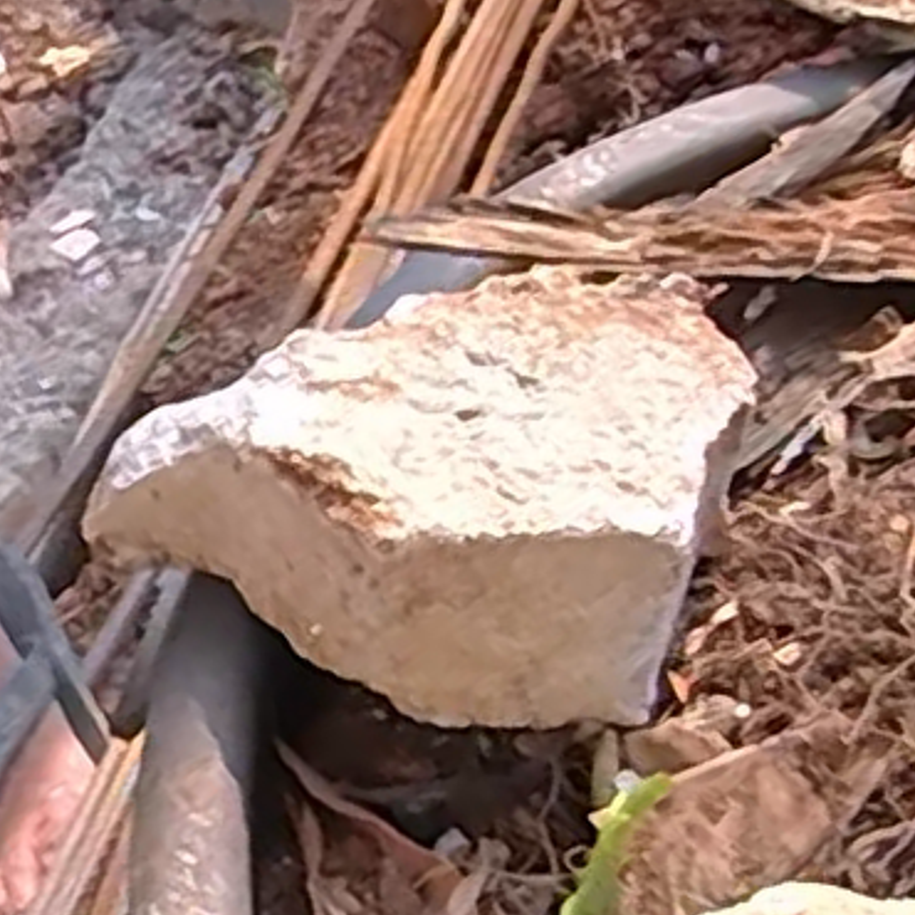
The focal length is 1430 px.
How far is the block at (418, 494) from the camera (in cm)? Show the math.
Edge pixels: (89, 499), (723, 494)
Real span ≈ 15.4 cm
Span in the image = √((723 - 89)² + (499 - 494)²) = 634 px
Depth = focal length · real span / span in the image = 1430 · 15.4 / 634 = 34.7 cm
